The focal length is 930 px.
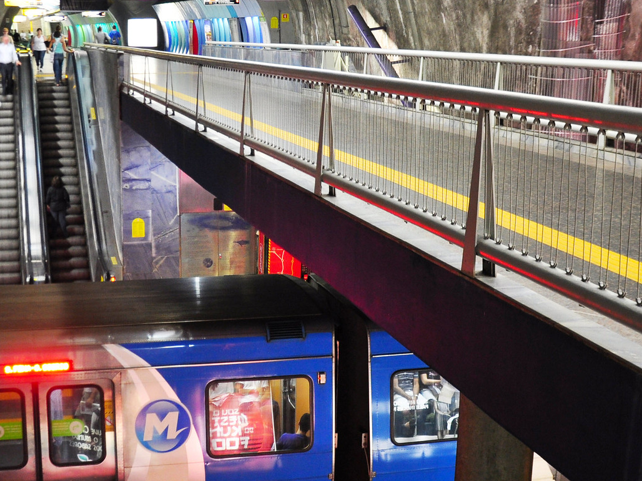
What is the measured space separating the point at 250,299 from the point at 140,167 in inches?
480

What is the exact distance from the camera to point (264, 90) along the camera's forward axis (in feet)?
30.0

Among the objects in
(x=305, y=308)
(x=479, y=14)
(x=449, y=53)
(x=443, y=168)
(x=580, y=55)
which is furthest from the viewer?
(x=479, y=14)

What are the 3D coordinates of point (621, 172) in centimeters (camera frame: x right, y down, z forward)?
(126, -29, 408)

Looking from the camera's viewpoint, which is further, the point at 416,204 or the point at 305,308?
the point at 305,308

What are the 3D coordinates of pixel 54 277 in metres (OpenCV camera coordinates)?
(-5.30, 0.74, 18.19)

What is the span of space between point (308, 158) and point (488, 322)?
142 inches

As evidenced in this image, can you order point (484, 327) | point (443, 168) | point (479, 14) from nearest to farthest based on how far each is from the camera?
1. point (484, 327)
2. point (443, 168)
3. point (479, 14)

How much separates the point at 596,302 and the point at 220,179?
280 inches

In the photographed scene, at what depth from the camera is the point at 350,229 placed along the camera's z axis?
6326 mm

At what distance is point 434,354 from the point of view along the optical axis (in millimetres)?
5104

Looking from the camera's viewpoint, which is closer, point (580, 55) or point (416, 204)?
point (416, 204)

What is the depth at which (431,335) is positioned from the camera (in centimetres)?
515

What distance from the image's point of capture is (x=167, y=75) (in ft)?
50.0

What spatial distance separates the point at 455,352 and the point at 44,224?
14847 millimetres

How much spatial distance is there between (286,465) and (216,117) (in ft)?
14.8

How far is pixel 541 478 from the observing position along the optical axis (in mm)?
9463

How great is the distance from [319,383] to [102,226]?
11.8m

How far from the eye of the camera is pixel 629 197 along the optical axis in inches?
160

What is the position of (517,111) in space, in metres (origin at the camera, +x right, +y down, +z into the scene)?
(0.90, -0.60, 4.38)

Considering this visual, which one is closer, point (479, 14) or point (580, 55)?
point (580, 55)

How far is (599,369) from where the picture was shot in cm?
364

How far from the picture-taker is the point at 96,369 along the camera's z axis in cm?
808
